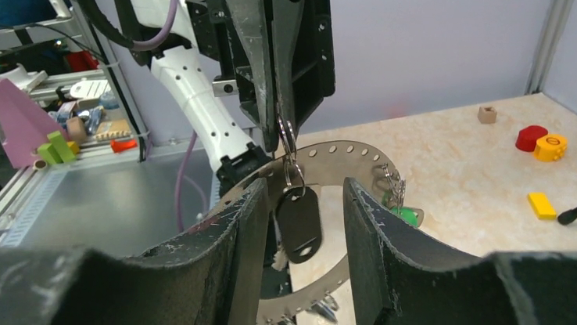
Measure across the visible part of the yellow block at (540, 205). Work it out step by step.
Actual size ~ 5.0 cm
Opposite edges: (533, 192), (549, 219)
Size in the image = sqrt((549 - 533)**2 + (219 - 192)**2) = 31 px
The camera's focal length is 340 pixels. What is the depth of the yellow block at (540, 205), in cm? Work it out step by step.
Distance = focal length * actual size / size in the image = 340 * 5.0 / 31 = 54.8 cm
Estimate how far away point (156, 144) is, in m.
0.82
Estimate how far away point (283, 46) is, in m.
0.16
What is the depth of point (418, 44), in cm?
79.7
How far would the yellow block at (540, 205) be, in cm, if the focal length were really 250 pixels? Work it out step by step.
Distance = focal length * actual size / size in the image = 250 * 5.0 / 31 = 40.3 cm
